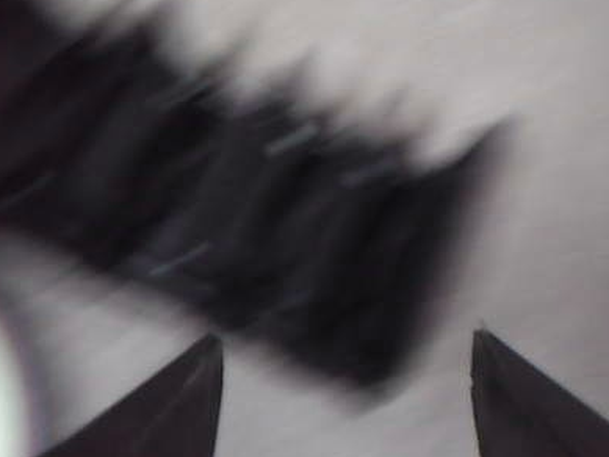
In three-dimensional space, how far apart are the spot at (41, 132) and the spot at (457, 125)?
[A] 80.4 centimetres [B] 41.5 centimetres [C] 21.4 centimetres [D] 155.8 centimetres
C

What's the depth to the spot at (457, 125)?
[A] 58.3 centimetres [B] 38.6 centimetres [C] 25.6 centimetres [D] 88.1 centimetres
B

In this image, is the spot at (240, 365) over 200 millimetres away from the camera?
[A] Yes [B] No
A

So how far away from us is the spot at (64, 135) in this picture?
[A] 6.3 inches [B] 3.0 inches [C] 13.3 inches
C

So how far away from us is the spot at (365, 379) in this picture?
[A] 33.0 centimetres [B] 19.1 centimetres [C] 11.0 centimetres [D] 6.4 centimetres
A

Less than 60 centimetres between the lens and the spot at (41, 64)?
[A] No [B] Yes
B

